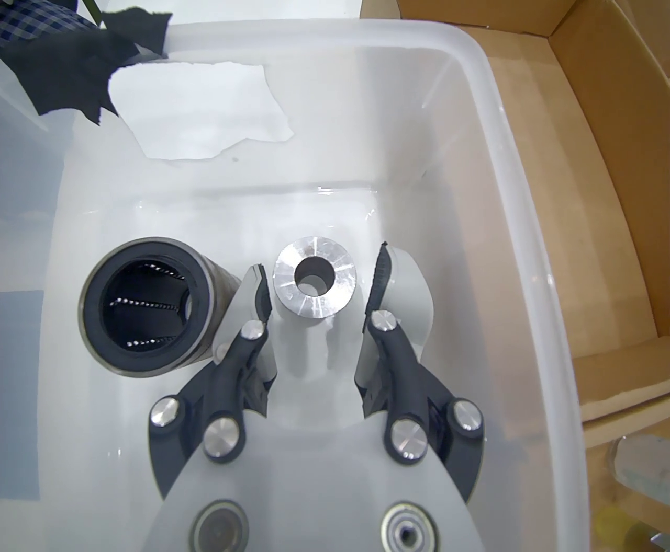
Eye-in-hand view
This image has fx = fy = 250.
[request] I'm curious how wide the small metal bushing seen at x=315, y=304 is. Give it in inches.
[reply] About 1.5 inches across.
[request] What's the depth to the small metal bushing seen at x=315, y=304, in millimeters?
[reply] The small metal bushing seen at x=315, y=304 sits about 112 millimeters away.
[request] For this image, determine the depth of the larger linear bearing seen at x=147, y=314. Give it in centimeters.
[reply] Estimated at 11.3 centimeters.
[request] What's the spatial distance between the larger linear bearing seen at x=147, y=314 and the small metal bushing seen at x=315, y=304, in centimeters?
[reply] It's about 7.6 centimeters.
